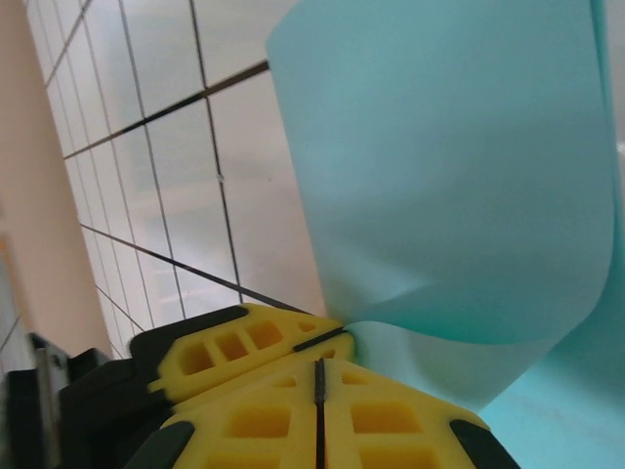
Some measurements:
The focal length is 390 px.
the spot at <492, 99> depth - 84 millimeters
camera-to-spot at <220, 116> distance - 179 millimeters
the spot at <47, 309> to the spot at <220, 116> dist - 598 millimeters
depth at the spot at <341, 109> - 120 millimeters
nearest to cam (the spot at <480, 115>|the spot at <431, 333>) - the spot at <480, 115>
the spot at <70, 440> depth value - 99 millimeters
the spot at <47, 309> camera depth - 609 millimeters
